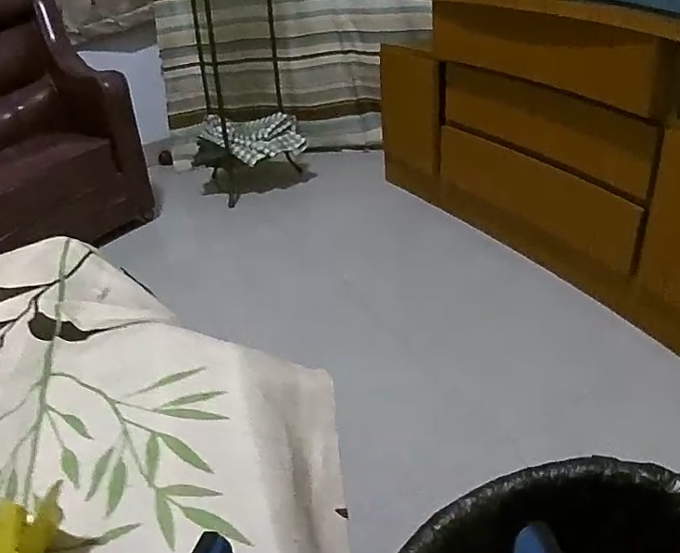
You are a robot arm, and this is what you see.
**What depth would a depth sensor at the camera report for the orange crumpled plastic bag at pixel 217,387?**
I don't see any orange crumpled plastic bag in this image.

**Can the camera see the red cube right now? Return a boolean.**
False

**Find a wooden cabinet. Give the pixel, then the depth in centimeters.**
623,184, 110.9 cm

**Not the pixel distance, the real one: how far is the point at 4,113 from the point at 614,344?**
210.4 cm.

